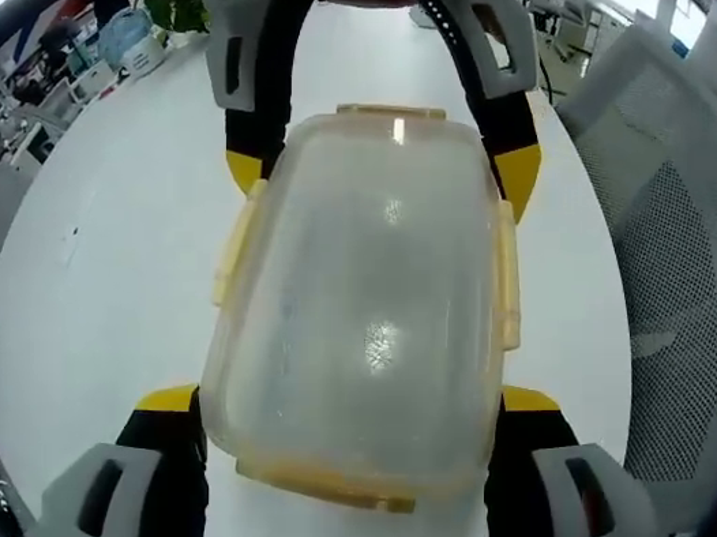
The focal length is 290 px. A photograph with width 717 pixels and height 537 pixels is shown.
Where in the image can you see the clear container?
(371,314)

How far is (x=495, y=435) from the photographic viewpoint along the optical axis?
80mm

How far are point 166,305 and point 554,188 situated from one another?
0.33 m

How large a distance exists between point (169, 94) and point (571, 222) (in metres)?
0.59

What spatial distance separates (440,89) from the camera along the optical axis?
0.27 metres

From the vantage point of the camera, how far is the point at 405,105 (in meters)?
0.25

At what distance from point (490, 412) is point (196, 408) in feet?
0.35

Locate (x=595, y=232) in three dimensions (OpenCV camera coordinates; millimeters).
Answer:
(196, -27, 178)

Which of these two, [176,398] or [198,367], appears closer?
[176,398]

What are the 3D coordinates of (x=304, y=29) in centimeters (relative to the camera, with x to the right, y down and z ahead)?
(-10.1, -44.1, 39.2)

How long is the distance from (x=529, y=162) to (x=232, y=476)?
234 millimetres

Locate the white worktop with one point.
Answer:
(105, 280)

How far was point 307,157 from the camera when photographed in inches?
5.55

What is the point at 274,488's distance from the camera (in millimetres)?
131

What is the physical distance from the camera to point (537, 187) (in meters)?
0.20

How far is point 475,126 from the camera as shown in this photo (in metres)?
0.23

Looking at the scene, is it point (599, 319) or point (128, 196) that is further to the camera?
point (128, 196)

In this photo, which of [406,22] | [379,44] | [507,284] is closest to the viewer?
[507,284]

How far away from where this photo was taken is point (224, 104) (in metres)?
0.10
